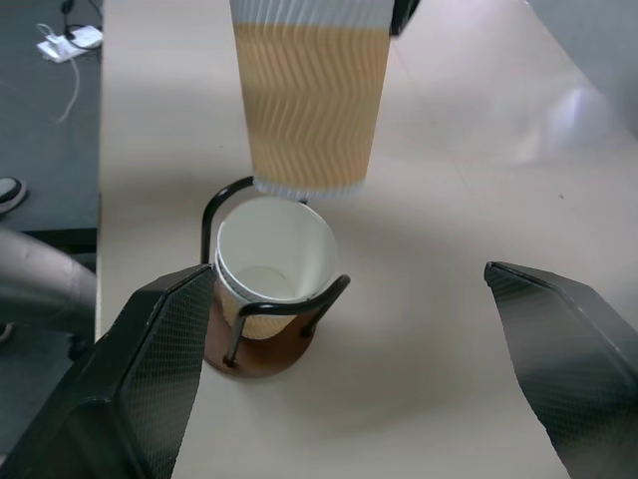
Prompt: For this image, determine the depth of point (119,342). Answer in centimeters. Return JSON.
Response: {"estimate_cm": 6.4}

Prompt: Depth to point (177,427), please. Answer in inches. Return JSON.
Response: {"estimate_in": 3.0}

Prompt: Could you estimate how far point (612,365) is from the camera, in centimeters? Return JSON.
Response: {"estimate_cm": 6.2}

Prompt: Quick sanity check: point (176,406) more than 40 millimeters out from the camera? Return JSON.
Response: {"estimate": true}

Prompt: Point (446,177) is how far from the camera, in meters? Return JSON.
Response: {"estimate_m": 0.464}

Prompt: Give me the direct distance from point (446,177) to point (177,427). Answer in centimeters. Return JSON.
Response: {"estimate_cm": 44.3}

